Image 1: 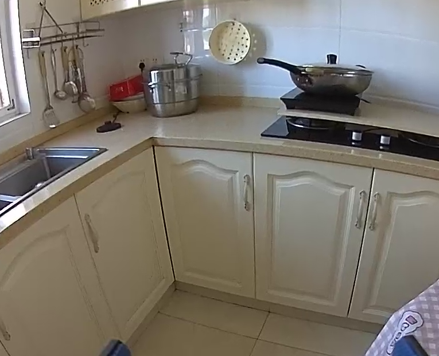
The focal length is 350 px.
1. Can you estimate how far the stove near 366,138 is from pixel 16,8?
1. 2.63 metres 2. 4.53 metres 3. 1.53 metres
3
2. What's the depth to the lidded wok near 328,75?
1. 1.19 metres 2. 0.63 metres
1
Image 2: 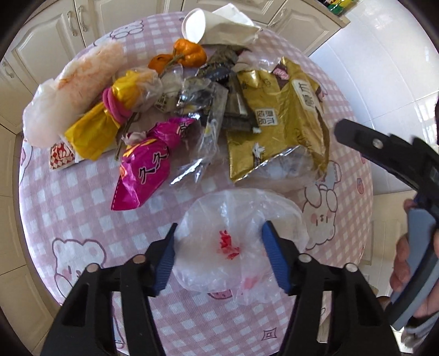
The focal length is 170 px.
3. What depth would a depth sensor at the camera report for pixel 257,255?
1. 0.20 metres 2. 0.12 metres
2
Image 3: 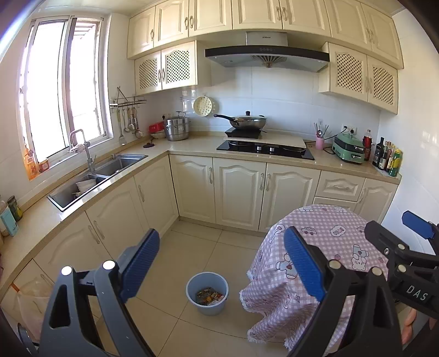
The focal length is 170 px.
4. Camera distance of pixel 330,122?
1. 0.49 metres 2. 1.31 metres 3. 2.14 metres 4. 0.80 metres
2
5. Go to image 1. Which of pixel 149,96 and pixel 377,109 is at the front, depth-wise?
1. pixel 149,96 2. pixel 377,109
2
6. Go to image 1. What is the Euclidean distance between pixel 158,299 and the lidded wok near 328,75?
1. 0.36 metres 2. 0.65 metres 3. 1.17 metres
3
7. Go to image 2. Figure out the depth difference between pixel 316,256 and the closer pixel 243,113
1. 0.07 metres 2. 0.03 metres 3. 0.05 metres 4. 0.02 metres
3
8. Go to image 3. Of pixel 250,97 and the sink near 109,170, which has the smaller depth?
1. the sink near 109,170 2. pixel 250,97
1
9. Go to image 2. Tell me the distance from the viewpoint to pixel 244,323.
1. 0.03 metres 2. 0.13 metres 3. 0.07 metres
2
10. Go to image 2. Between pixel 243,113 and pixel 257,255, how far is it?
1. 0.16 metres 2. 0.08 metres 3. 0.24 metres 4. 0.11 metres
4
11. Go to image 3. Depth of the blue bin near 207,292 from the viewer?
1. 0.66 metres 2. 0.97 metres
2
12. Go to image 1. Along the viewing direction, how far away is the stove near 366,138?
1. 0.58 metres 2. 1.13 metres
2
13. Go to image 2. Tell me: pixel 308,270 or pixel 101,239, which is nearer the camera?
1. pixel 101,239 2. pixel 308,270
2
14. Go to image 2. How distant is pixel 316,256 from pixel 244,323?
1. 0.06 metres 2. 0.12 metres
2
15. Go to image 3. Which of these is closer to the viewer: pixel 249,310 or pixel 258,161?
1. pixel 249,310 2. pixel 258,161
1
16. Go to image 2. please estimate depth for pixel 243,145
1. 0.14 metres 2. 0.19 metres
1
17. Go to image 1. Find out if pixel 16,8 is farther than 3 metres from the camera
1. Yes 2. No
2
